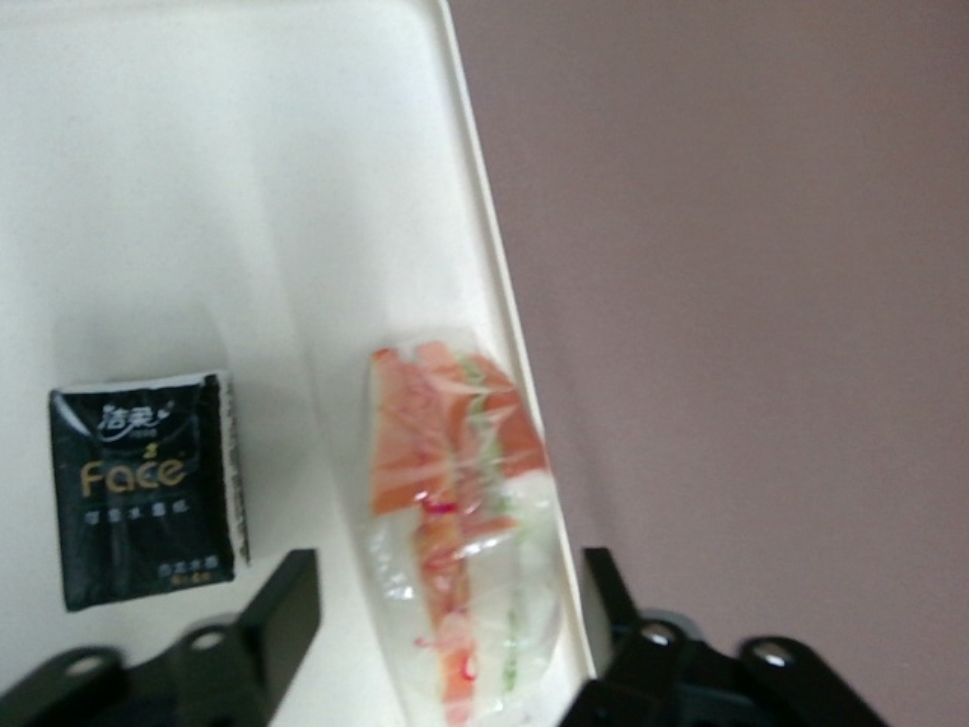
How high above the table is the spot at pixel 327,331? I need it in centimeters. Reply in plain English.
Measured up from the table, the spot at pixel 327,331 is at 0.0cm.
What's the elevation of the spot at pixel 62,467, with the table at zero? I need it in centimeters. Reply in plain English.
Relative to the table, the height of the spot at pixel 62,467 is 2.9cm.
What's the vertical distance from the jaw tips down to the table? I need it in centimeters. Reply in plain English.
The fingertips are 8.3cm off the table.
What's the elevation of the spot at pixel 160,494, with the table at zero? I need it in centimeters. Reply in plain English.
The spot at pixel 160,494 is 3.0cm above the table.
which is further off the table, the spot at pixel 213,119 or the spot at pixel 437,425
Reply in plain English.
The one that's higher is the spot at pixel 437,425.
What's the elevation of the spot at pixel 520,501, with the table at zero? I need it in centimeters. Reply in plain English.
Relative to the table, the height of the spot at pixel 520,501 is 3.1cm.
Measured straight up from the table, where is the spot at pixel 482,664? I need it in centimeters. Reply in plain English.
Measured up from the table, the spot at pixel 482,664 is at 2.9cm.
